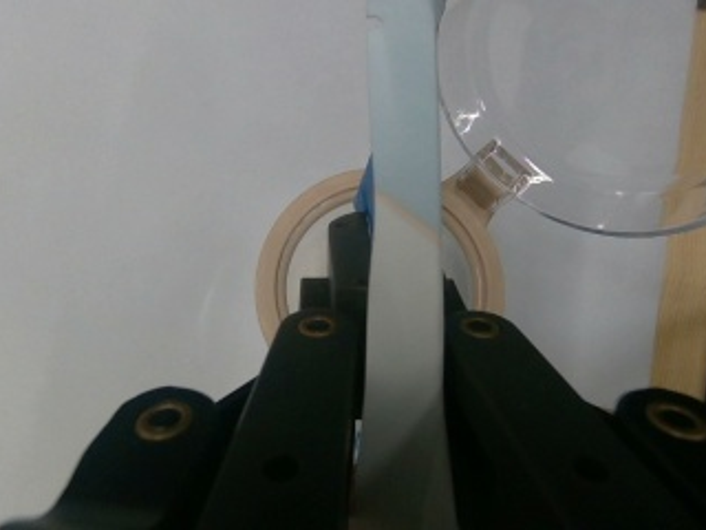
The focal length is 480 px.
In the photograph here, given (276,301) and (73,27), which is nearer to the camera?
(276,301)

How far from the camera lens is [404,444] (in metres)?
0.073

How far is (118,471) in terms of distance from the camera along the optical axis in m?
0.052

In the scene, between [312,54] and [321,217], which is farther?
[312,54]

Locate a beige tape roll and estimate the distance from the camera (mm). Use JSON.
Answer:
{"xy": [281, 259], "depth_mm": 152}

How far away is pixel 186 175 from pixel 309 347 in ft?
0.658

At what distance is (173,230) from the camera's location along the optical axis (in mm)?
243

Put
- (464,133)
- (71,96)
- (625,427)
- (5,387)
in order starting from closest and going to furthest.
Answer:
(625,427)
(464,133)
(5,387)
(71,96)

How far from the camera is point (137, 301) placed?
0.775 ft

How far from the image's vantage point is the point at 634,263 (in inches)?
10.21

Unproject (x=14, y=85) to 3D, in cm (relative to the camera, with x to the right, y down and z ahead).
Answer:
(-18.2, -9.6, 25.0)

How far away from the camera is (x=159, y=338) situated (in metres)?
0.234

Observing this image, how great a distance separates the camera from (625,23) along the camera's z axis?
11.14 inches

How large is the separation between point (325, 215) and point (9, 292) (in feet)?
0.595

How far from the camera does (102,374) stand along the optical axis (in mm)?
230

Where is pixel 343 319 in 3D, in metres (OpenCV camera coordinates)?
(-0.002, 0.009, 0.083)

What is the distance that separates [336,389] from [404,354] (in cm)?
1.7

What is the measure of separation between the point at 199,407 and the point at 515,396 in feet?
0.138
